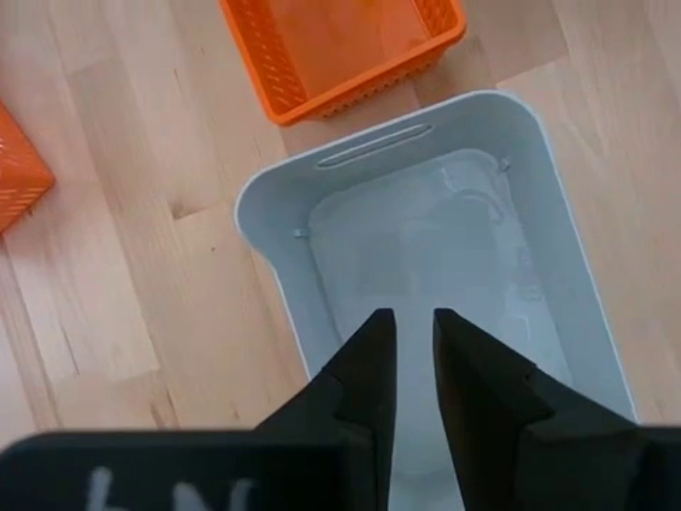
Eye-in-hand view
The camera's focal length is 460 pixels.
Hey, can you tell whether the orange basket located at column 328, row 50 is left or right of the gripper in this picture? Answer: left
Assuming the grey basket located at column 410, row 220 stays put, should the orange basket located at column 328, row 50 be carried down or up in the picture to reach it? Answer: down
Moving the gripper 370 millimetres ahead, are its fingertips left short of the orange basket located at column 328, row 50? Answer: nope
Does a 400 millimetres forward stroke of the gripper leave the fingertips short of the grey basket located at column 410, row 220? Answer: nope
